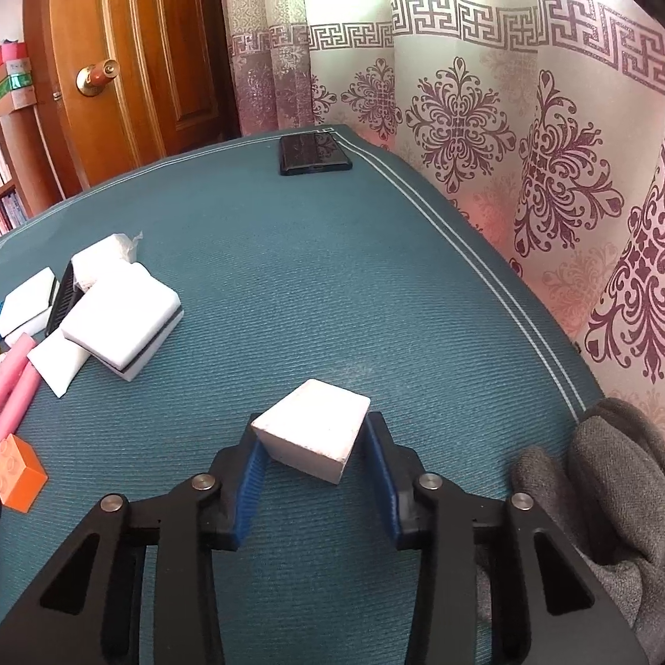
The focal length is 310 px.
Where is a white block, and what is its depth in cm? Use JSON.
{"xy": [308, 433], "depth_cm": 10.0}
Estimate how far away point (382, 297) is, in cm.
17.4
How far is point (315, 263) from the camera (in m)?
0.197
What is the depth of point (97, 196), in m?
0.364
